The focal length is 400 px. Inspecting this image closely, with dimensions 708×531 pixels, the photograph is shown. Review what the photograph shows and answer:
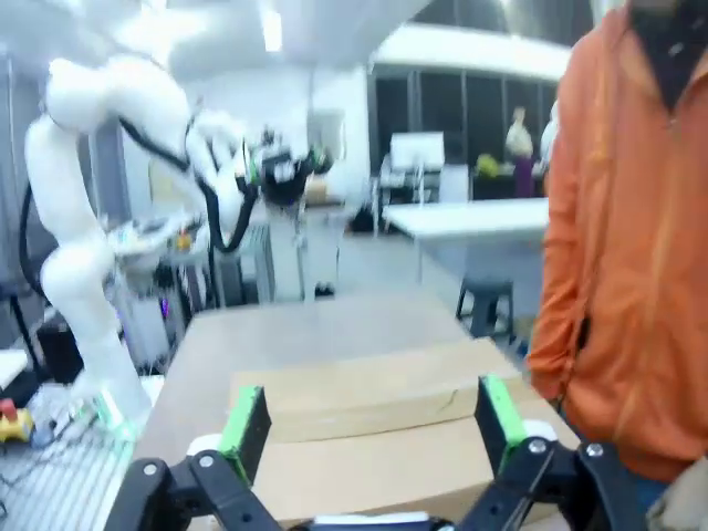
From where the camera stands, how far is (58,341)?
5.478 ft

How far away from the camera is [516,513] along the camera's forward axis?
0.08 m

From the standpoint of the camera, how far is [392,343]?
0.76 metres

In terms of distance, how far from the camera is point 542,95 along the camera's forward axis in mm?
4724

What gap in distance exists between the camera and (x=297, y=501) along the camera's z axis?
293 mm

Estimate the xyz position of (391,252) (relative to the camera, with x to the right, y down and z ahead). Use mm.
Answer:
(390, -228, 4340)

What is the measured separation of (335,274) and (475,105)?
3.03m

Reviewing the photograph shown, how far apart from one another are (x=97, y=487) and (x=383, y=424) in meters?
0.57

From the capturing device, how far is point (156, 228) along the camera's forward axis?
8.070ft

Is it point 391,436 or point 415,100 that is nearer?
point 391,436

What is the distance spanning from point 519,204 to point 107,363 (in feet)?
7.08

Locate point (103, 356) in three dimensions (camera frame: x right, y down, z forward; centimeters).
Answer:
(-50.6, 16.7, 68.5)

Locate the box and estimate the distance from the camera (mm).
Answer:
(376, 433), 374 mm

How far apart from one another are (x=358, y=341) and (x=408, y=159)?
13.119 feet

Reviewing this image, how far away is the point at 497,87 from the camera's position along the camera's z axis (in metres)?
4.73

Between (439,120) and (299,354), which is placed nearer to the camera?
(299,354)

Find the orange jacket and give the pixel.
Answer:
(625,245)

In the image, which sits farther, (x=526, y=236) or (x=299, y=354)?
(x=526, y=236)

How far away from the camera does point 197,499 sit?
0.09 meters
